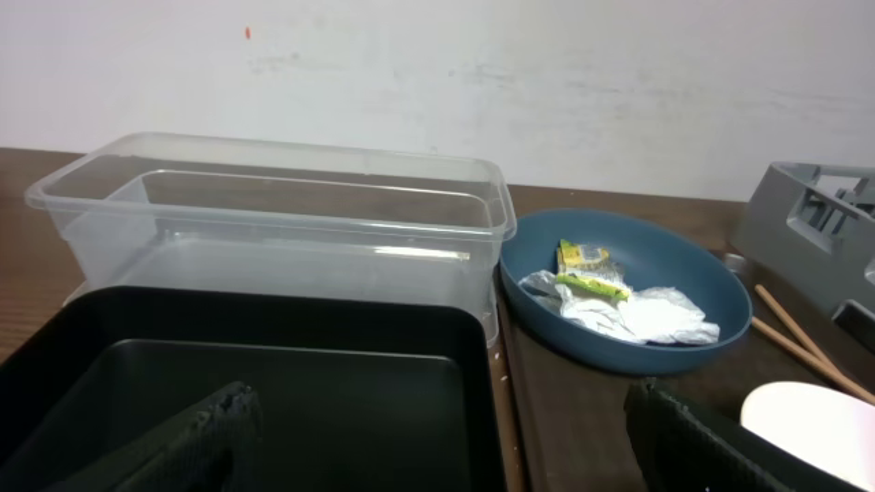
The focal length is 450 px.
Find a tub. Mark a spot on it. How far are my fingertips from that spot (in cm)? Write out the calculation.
Where the fingertips would meet: at (436, 403), depth ≈ 9.5 cm
Tub: at (274, 217), depth ≈ 28.4 cm
Ahead = object depth − fingertip depth = 28.4 − 9.5 = 18.9 cm
Right of the fingertips ≈ -10.6 cm
Down from the fingertips ≈ -5.2 cm
Total distance = √(ahead² + right² + down²) = √(18.9² + (-10.6)² + (-5.2)²) = 22.3 cm
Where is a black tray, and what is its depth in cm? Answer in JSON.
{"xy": [274, 383], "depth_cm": 29.4}
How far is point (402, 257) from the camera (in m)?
0.302
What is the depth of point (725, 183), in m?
0.636
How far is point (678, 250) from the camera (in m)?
0.418
